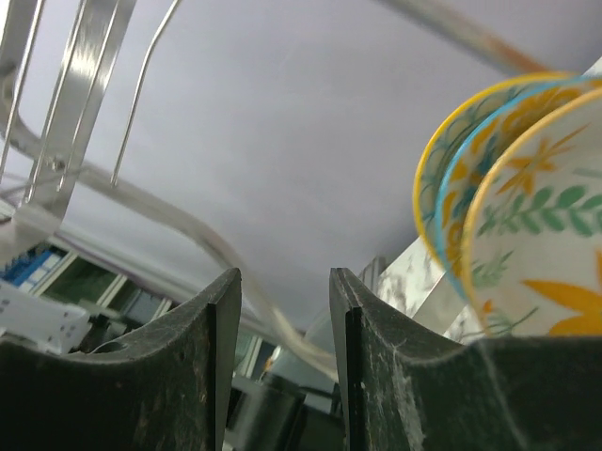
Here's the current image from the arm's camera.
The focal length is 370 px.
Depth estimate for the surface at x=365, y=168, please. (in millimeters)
approx. 511 mm
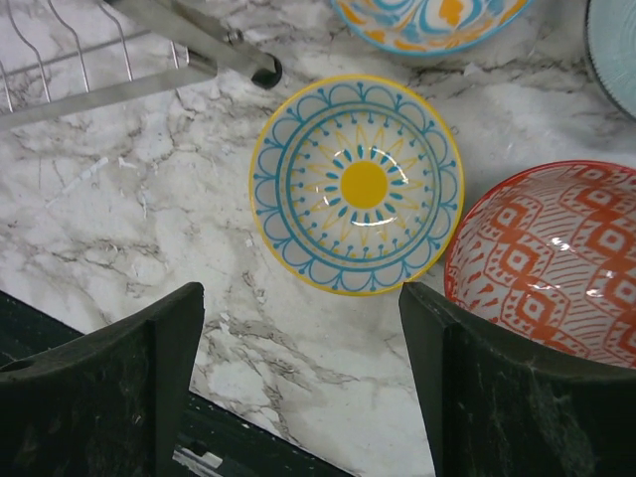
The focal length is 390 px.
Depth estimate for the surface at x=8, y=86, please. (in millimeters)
approx. 352 mm
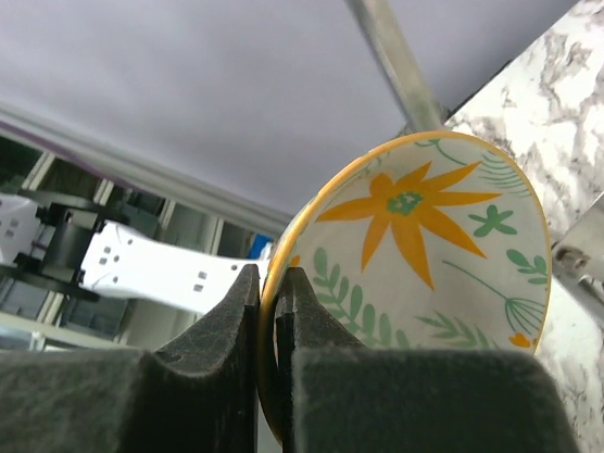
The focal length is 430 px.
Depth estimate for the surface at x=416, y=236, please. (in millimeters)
approx. 177 mm
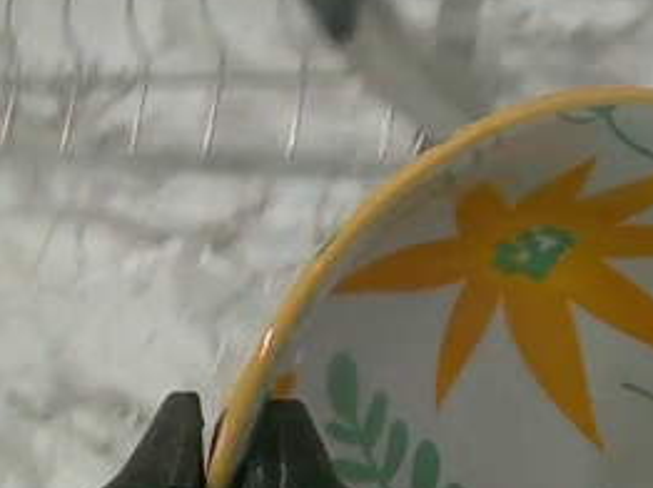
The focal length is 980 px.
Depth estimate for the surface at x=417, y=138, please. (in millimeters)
approx. 386 mm
